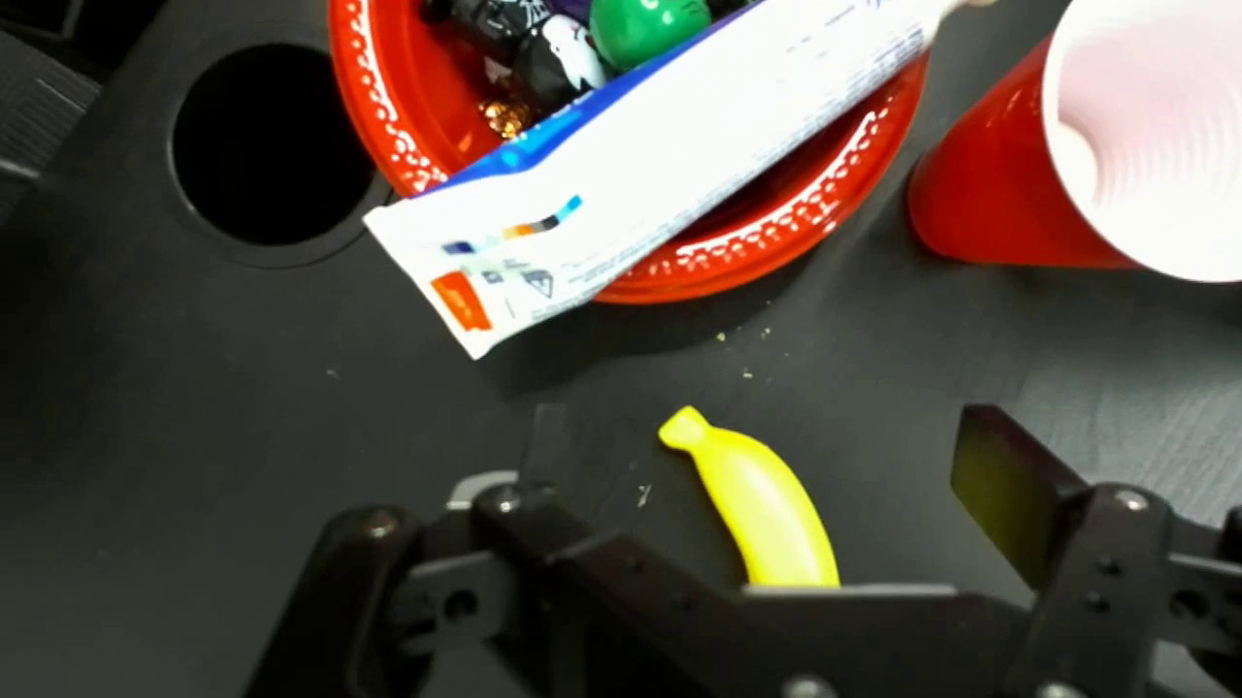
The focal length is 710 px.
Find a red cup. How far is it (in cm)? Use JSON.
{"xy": [999, 195], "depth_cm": 19.2}
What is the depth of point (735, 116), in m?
0.177
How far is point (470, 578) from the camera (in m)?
0.112
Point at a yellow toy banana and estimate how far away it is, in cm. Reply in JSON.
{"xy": [767, 505], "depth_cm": 22.9}
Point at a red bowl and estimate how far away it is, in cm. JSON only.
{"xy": [670, 277], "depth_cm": 20.7}
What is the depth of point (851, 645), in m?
0.086
